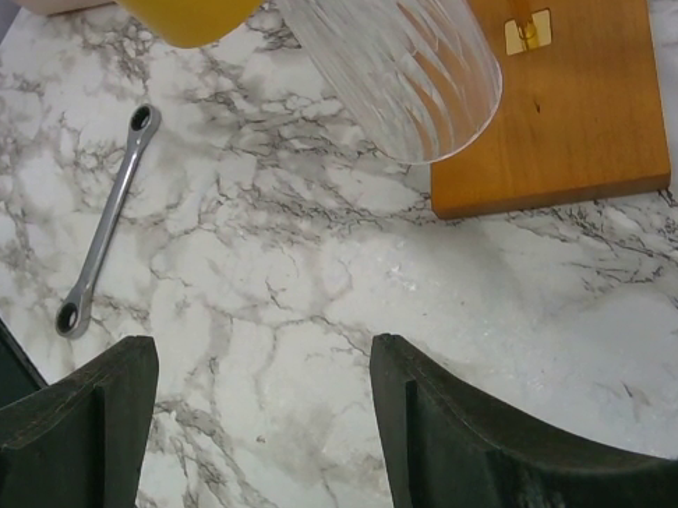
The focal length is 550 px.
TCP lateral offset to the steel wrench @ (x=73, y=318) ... Left: 19 centimeters
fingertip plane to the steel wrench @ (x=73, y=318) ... 22 centimeters
